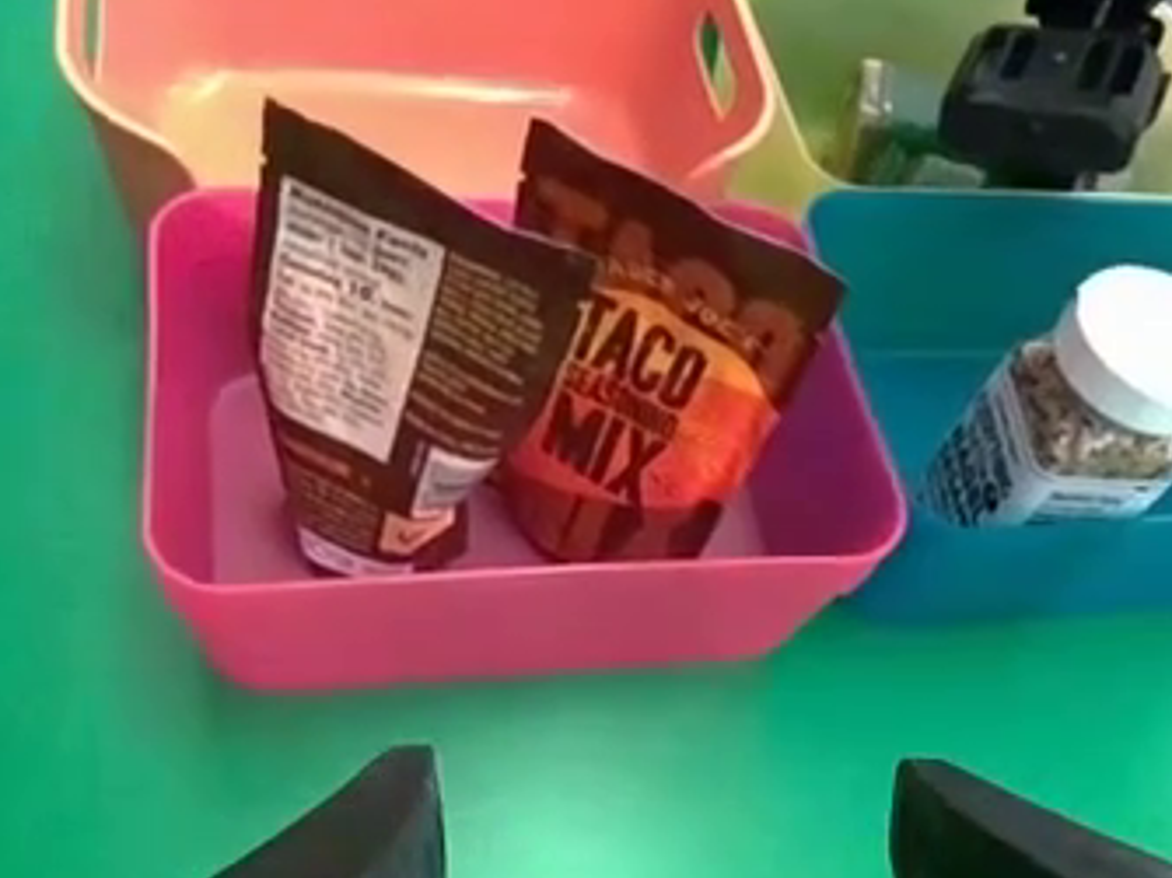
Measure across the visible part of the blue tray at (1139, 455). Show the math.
True size ≈ 13.5 cm
Opposite edges: (1123, 200), (1149, 605)
Size in pixels = √((1149 - 1123)² + (605 - 200)²) = 406 px
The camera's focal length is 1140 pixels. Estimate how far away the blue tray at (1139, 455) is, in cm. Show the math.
Distance = focal length × true size / size in pixels = 1140 × 13.5 / 406 = 37.9 cm
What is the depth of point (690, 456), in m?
0.294
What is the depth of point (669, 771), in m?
0.315
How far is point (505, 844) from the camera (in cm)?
29.6
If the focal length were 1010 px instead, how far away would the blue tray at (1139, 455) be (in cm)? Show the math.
Distance = focal length × true size / size in pixels = 1010 × 13.5 / 406 = 33.6 cm
